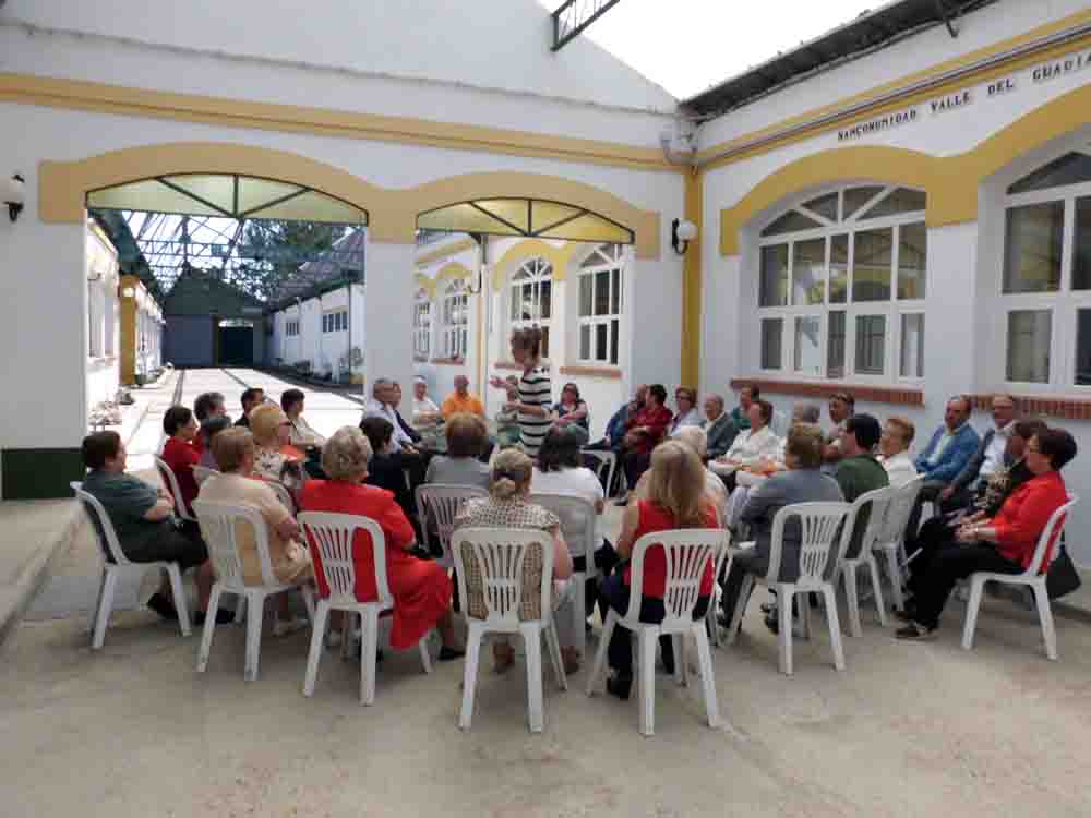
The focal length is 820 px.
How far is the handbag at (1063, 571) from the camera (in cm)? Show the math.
Edges: (1063, 543), (1063, 597)
Real size ≈ 29.4 cm
Apparent size = 597 − 543 = 54 px
Distance from the camera = focal length × real size / apparent size = 820 × 29.4 / 54 = 446.4 cm
